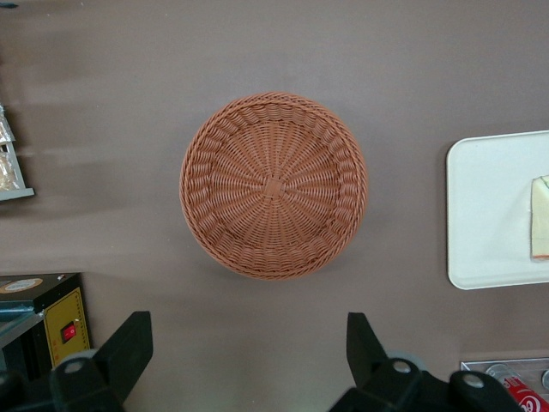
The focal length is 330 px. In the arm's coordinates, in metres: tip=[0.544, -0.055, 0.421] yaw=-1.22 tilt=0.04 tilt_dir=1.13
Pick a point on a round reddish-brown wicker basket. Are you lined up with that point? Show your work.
Round reddish-brown wicker basket: at (273, 188)
Where the gripper would land: (274, 207)
Gap right in the image ≈ -0.002 m
Gap up in the image ≈ 0.033 m
Image right, in the arm's axes = (cos(yaw), sin(yaw)) = (cos(-1.22), sin(-1.22)) = (0.344, -0.939)
Image up, in the arm's axes = (-sin(yaw), cos(yaw)) = (0.939, 0.344)
Move = gap right · image right + gap up · image up = -0.002 · (0.344, -0.939) + 0.033 · (0.939, 0.344) = (0.030, 0.013) m
Target = tip + move = (0.544, -0.055) + (0.030, 0.013) = (0.574, -0.042) m
Length of the move = √(0.030² + 0.013²) = 0.033 m
Lined up (within 0.02 m)? 0.033 ≥ 0.02, so no
